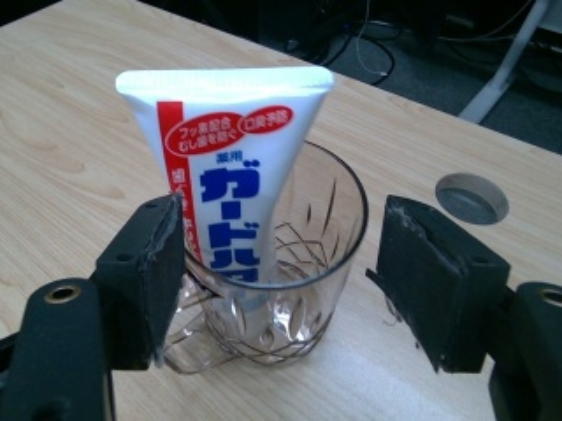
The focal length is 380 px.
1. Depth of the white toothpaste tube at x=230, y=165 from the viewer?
116 mm.
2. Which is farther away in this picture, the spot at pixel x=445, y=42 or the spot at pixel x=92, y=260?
The spot at pixel x=445, y=42.
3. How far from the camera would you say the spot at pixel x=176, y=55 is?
405 mm.
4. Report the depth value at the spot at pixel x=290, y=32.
1542 mm.
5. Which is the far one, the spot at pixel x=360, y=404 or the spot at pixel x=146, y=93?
The spot at pixel x=360, y=404.
